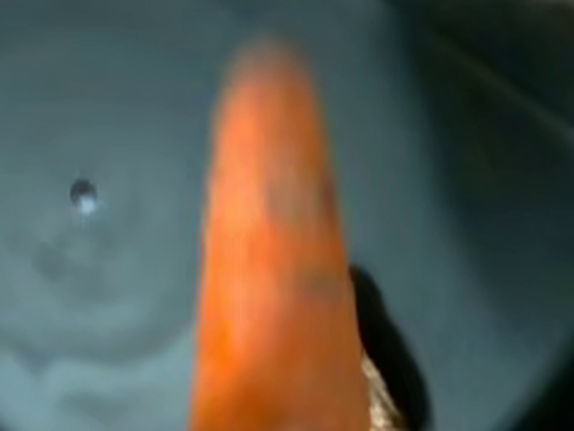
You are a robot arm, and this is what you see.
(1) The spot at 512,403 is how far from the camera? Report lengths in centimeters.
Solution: 19.8
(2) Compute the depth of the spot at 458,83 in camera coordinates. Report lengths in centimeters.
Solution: 19.3
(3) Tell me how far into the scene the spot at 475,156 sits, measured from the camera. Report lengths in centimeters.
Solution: 19.4
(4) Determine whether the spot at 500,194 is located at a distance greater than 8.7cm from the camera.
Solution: Yes
